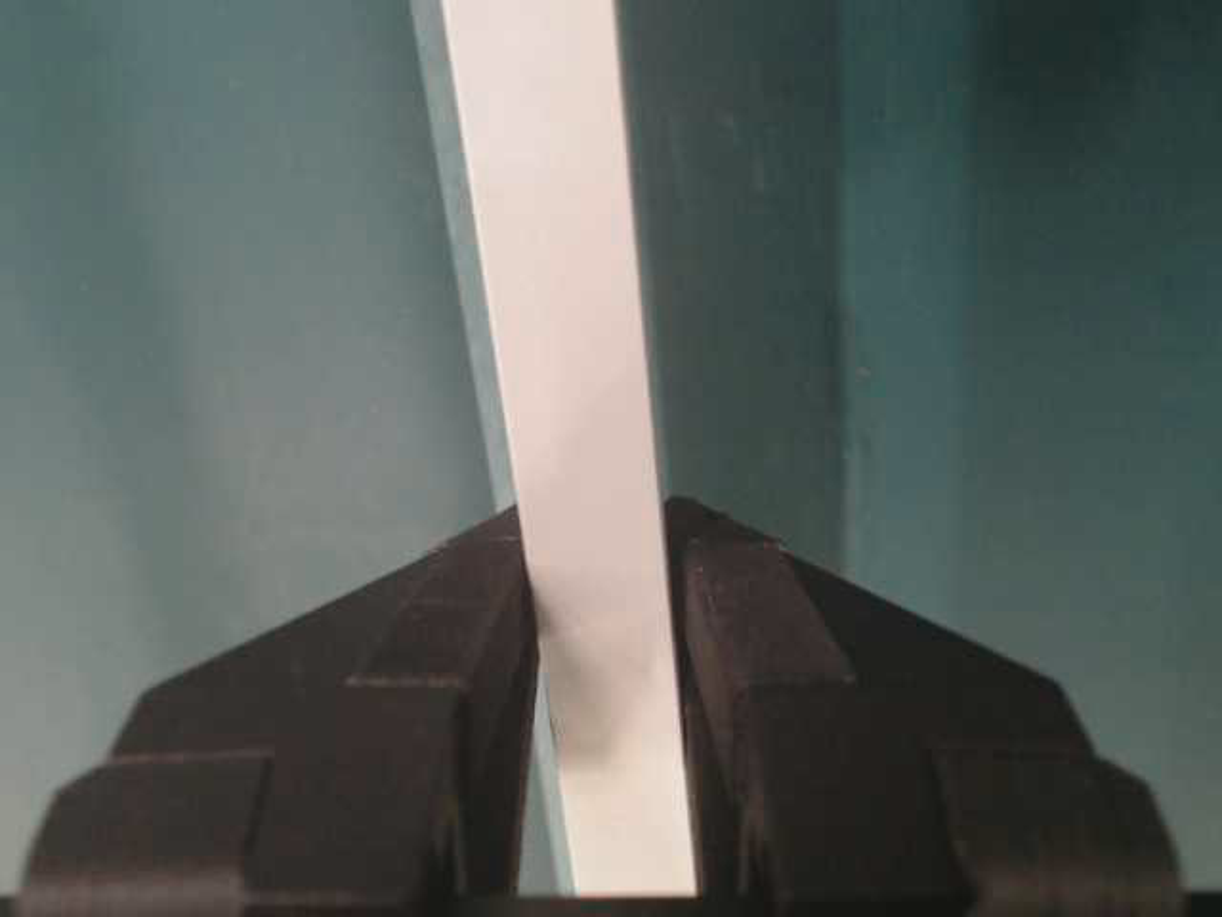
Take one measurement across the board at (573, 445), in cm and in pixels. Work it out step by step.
Physical size ~ 1.4 cm
Endpoints: (510, 452), (654, 438)
Size in pixels = sqrt((654 - 510)**2 + (452 - 438)**2) = 145 px
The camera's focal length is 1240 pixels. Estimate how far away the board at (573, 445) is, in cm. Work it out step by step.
Distance = focal length * physical size / size in pixels = 1240 * 1.4 / 145 = 12.0 cm
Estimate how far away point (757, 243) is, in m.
0.204
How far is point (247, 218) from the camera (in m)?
0.204
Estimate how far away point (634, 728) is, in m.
0.136
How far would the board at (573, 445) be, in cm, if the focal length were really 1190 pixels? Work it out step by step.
Distance = focal length * physical size / size in pixels = 1190 * 1.4 / 145 = 11.5 cm
